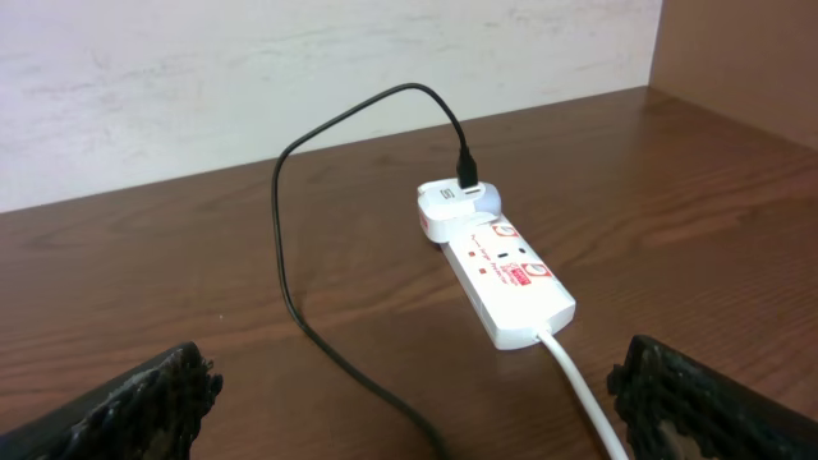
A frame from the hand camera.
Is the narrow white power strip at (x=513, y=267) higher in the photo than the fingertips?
Yes.
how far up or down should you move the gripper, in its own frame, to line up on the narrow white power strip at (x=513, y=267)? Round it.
You'd move 8 centimetres down.
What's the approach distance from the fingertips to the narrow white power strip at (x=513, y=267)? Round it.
20 centimetres or so.
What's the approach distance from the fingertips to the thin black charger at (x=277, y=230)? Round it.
31 centimetres or so.
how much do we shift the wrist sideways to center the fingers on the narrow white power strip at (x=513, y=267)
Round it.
Close to 8 centimetres right.
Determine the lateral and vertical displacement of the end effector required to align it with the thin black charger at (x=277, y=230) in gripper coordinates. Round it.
It's 13 centimetres left and 11 centimetres down in the gripper's frame.
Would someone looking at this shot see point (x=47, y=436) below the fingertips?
Yes.
